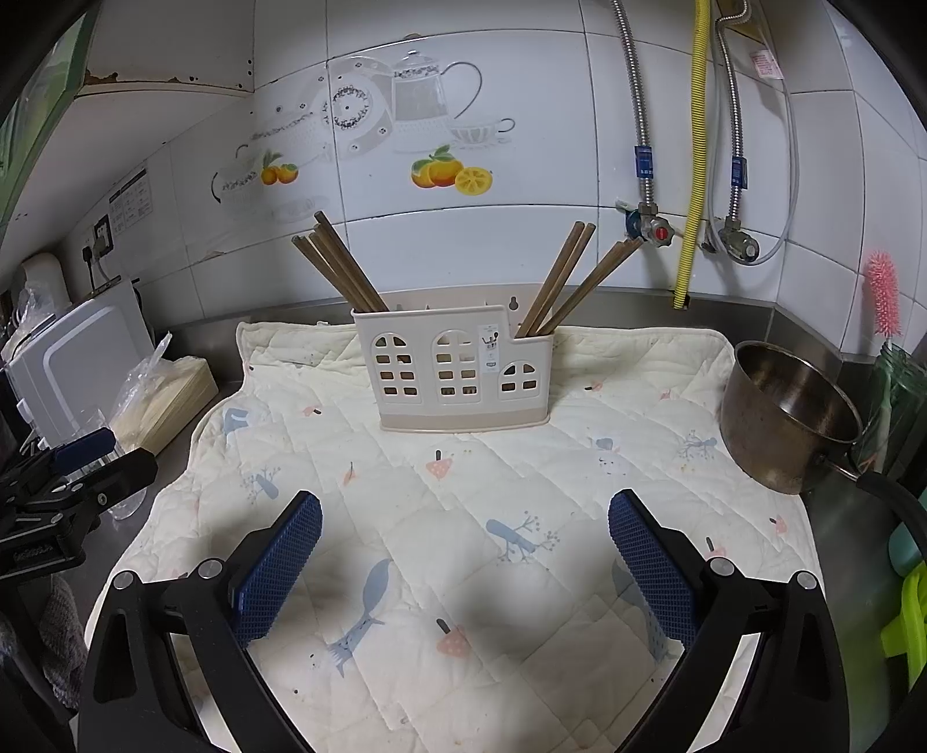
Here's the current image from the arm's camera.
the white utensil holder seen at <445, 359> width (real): 0.187 m.
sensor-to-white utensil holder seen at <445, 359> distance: 0.343 m.
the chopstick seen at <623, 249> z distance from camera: 0.248 m.
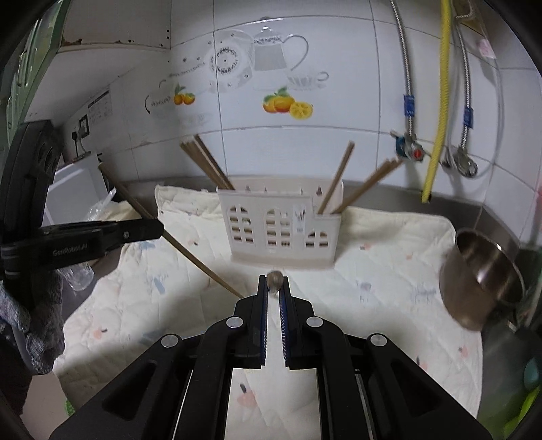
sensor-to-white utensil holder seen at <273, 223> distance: 0.319 m.
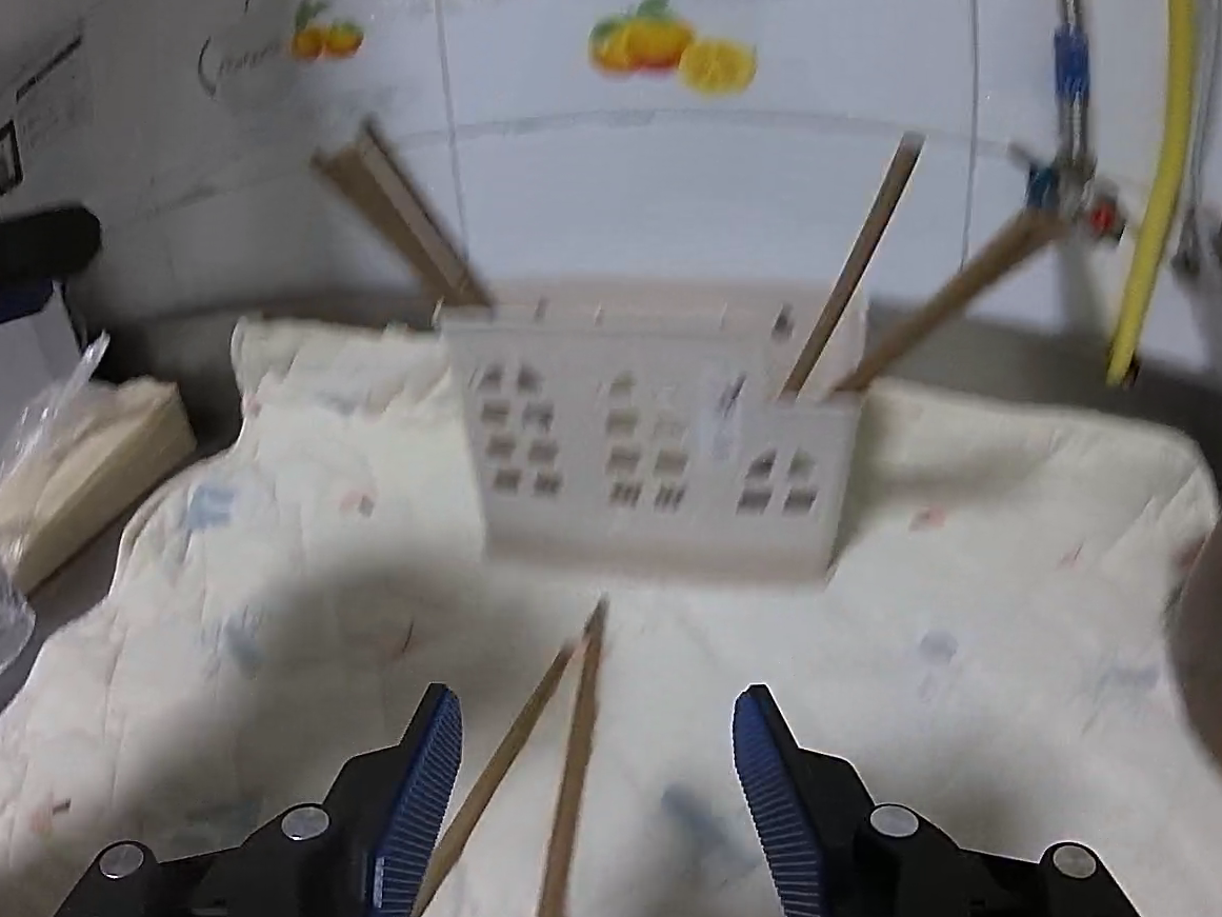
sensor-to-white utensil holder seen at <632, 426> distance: 0.286 m.
